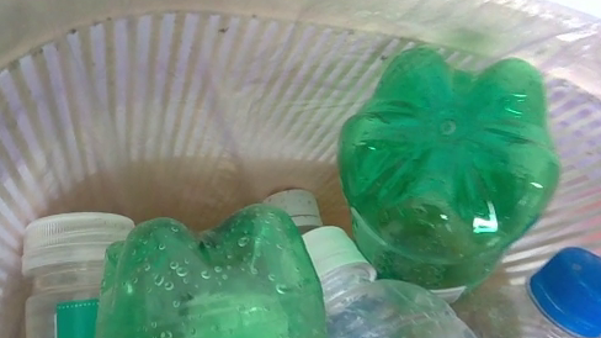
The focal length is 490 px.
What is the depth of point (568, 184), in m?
0.17
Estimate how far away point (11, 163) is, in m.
0.13
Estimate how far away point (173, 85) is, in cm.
14.7
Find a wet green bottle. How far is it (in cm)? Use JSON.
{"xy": [448, 159], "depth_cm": 13.0}
